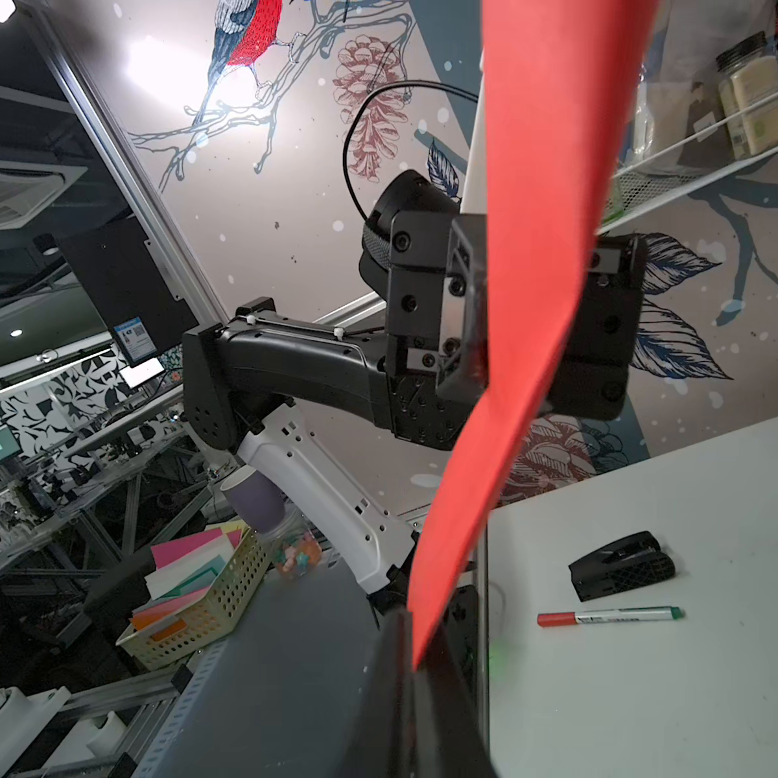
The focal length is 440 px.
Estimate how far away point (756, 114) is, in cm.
46.4
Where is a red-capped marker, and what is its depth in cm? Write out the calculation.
Location: (609, 615)
Edges: (537, 621), (683, 612)
Size in the image = √((683 − 537)² + (621 − 612)²) = 146 px
Actual size ≈ 14.4 cm
Distance = focal length × actual size / size in the image = 440 × 14.4 / 146 = 43.4 cm
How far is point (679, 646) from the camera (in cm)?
40.8
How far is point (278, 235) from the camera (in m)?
0.697
